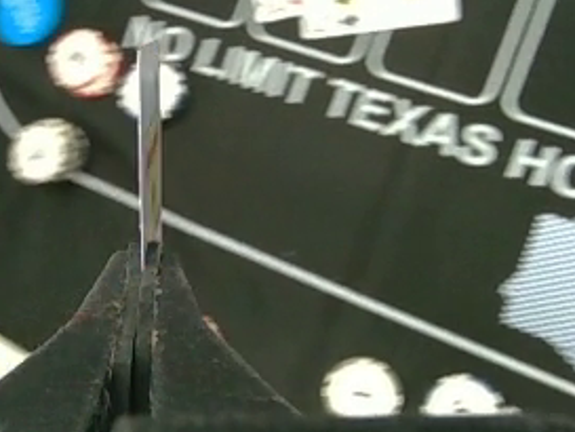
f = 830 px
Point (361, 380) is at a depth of 47 cm.
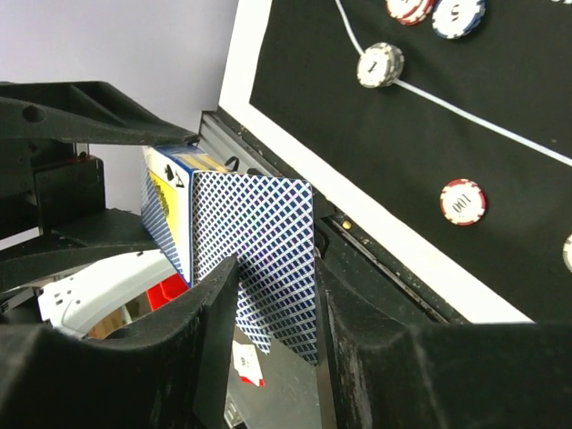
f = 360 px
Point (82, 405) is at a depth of 4 cm.
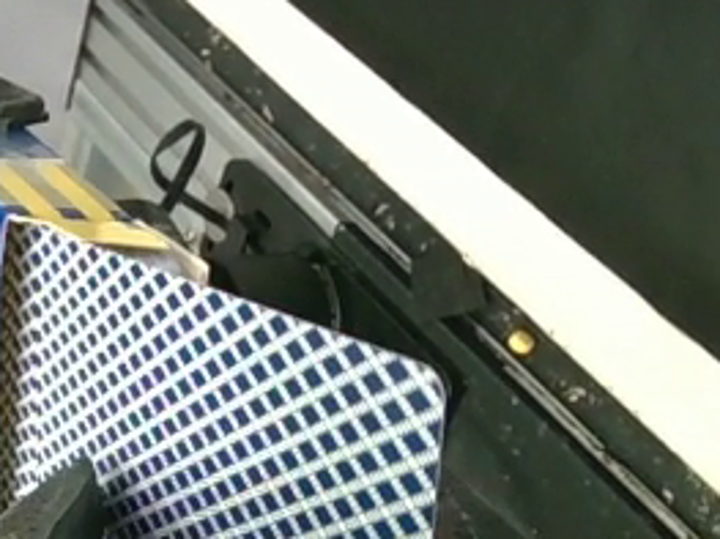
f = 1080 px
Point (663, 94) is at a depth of 39 cm.
